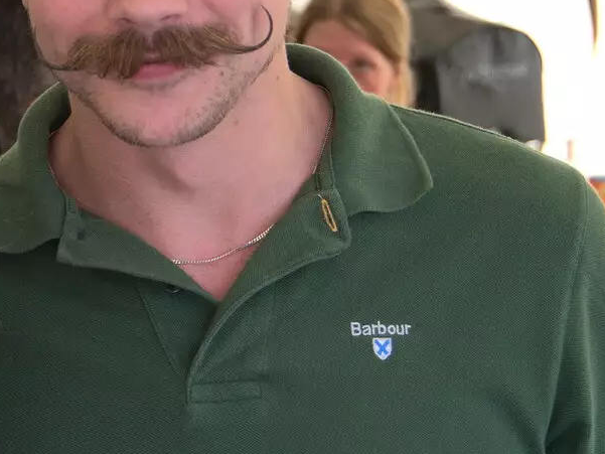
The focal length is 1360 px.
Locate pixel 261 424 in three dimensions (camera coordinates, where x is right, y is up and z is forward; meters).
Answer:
(-0.04, -0.19, 1.36)

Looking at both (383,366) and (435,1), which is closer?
(383,366)

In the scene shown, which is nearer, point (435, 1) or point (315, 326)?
point (315, 326)

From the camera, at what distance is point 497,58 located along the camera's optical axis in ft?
17.6

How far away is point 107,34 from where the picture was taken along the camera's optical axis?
132 centimetres

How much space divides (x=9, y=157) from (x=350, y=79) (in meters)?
0.42

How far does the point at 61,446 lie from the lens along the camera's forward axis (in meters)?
1.38

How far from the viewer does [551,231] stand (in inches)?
59.0

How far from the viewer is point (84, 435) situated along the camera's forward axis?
137 cm

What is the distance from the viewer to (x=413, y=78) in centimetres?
511

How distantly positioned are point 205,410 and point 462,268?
0.31 meters

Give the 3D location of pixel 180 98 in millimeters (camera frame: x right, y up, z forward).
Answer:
(-120, 128, 1340)

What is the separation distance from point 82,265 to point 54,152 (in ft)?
0.75

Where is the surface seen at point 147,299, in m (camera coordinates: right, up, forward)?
(-0.16, -0.08, 1.40)

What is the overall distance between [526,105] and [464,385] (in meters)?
4.24

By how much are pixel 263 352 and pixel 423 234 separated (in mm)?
224

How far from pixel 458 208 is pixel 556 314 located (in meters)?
0.15

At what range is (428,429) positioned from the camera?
55.5 inches

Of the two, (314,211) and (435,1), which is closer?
(314,211)

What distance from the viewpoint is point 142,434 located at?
53.4 inches

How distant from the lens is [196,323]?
4.58 feet
